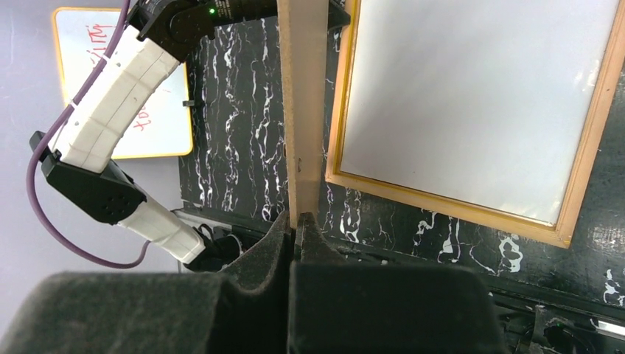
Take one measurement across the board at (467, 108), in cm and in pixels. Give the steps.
Actual size ≈ 33.1 cm
Edges: (336, 93), (603, 125)
Apparent size = √((603 − 336)² + (125 − 93)²) = 269 px
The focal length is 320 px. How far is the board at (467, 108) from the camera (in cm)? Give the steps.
Depth = focal length × actual size / apparent size = 320 × 33.1 / 269 = 39.4 cm
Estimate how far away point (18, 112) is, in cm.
68.1
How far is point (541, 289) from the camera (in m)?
0.376
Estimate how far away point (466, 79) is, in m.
0.404
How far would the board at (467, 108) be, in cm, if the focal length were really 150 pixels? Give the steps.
Depth = focal length × actual size / apparent size = 150 × 33.1 / 269 = 18.5 cm
